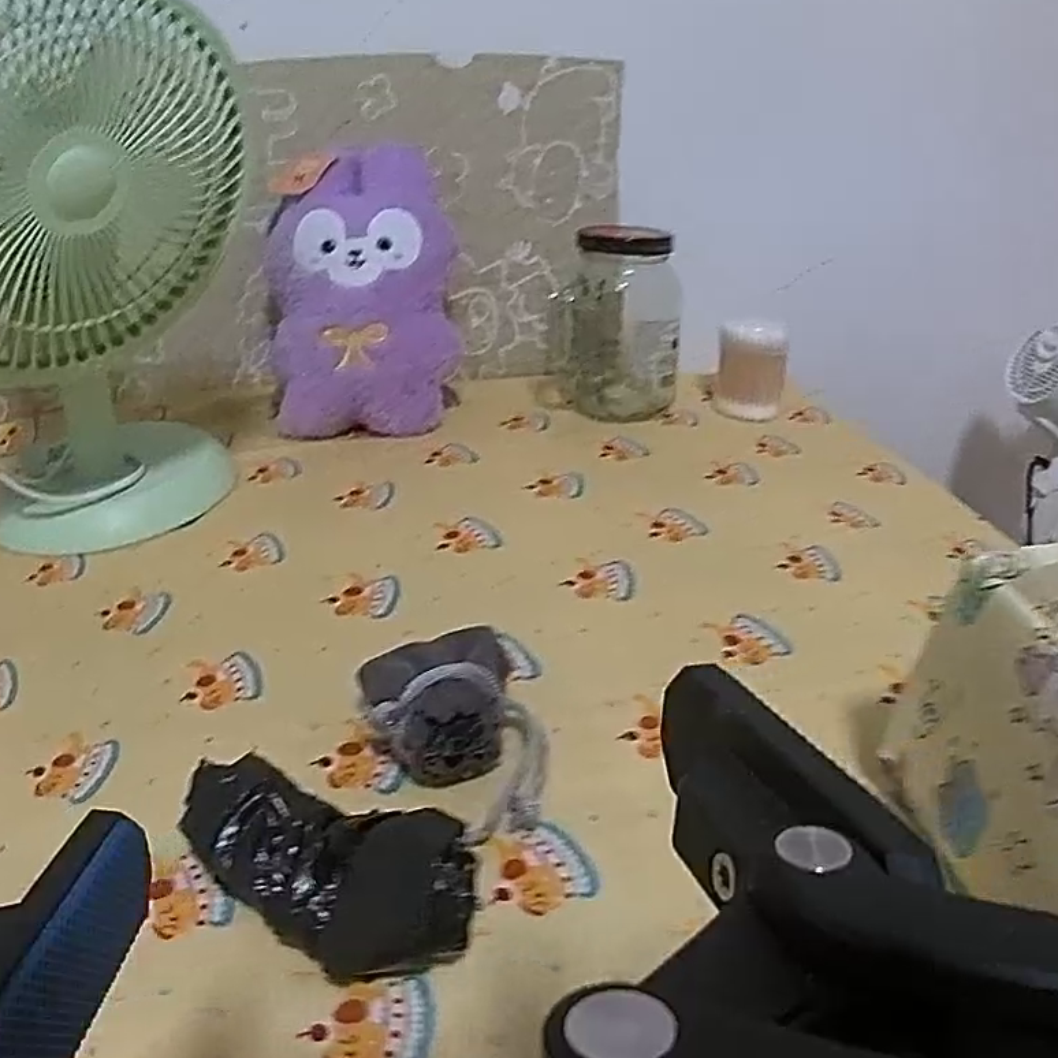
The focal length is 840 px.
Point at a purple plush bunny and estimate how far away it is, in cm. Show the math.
Pixel: (357, 259)
Opposite edges: (276, 296), (446, 287)
Apparent size = √((446 - 276)² + (296 - 287)²) = 170 px
Real size ≈ 12.3 cm
Depth = focal length · real size / apparent size = 840 · 12.3 / 170 = 60.8 cm
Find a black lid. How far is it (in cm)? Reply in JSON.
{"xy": [607, 239], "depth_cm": 56.1}
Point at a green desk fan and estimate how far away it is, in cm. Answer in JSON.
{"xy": [53, 153], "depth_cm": 31.9}
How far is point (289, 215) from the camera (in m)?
0.57
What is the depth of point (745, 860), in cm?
7.5
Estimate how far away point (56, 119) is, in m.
0.32
